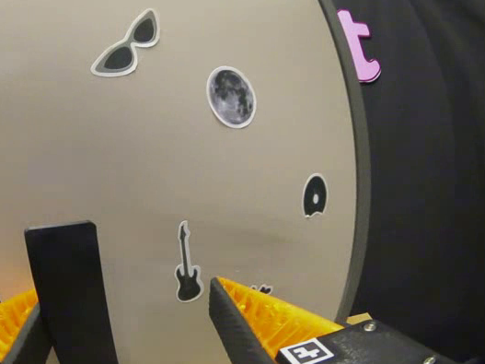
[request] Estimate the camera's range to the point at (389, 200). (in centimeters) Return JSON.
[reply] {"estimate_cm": 84.3}
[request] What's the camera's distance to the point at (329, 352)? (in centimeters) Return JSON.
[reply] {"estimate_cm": 7.7}
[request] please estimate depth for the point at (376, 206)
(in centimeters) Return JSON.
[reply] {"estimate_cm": 84.6}
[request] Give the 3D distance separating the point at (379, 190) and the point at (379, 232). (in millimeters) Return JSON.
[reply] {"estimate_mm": 143}
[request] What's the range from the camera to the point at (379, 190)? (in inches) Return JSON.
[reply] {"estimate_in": 33.1}
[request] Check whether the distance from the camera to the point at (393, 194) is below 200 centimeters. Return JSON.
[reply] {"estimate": true}
